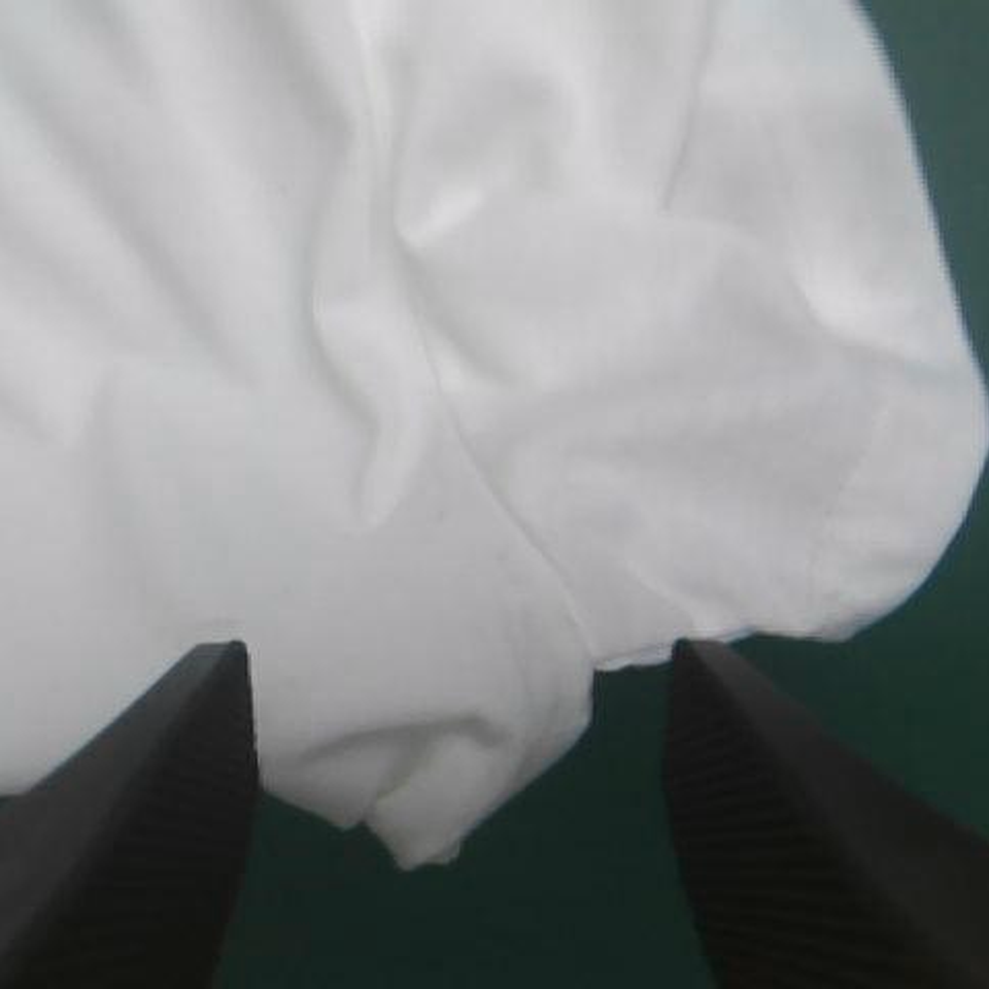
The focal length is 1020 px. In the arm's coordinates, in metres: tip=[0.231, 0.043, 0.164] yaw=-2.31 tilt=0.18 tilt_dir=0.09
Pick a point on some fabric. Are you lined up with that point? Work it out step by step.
Fabric: at (454, 355)
Where the gripper would land: (507, 492)
Offset right in the image ~ -0.012 m
Offset up in the image ~ 0.028 m
Image right, in the arm's axes = (cos(yaw), sin(yaw)) = (cos(-2.31), sin(-2.31)) = (-0.674, -0.739)
Image up, in the arm's axes = (-sin(yaw), cos(yaw)) = (0.739, -0.674)
Move = offset right * image right + offset up * image up = -0.012 * (-0.674, -0.739) + 0.028 * (0.739, -0.674) = (0.029, -0.010) m
Goal = tip + move = (0.231, 0.043) + (0.029, -0.010) = (0.260, 0.033) m
Distance to move = sqrt(0.029**2 + (-0.010)**2) = 0.031 m
Lined up (within 0.02 m)? 0.031 >= 0.02, so no
